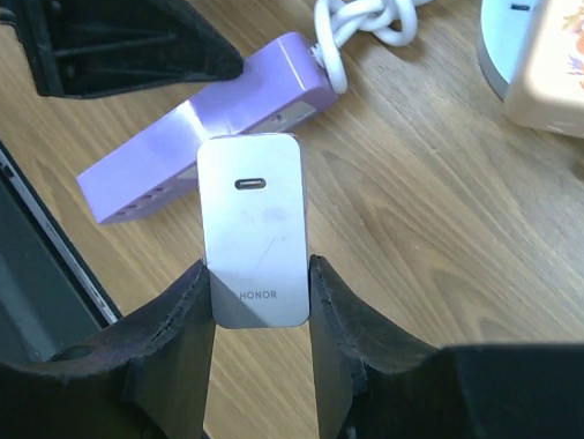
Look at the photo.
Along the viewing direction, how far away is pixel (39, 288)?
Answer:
Around 34.5 centimeters.
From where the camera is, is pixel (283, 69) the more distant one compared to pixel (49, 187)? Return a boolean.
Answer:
False
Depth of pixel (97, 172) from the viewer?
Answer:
Approximately 26.3 centimeters.
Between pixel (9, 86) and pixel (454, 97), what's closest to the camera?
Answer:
It looks like pixel (454, 97) is nearer.
